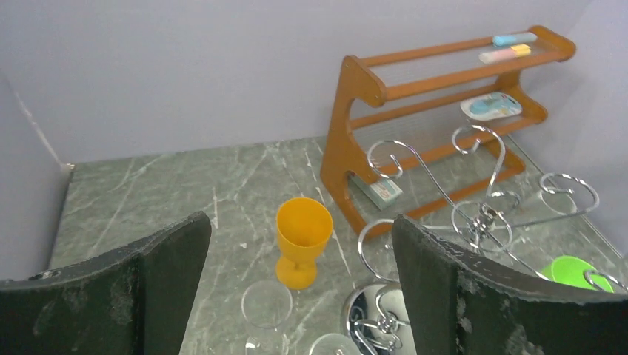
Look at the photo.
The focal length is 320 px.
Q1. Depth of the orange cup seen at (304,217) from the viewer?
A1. 51.0 centimetres.

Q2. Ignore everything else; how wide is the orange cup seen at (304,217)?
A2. 6.8 centimetres.

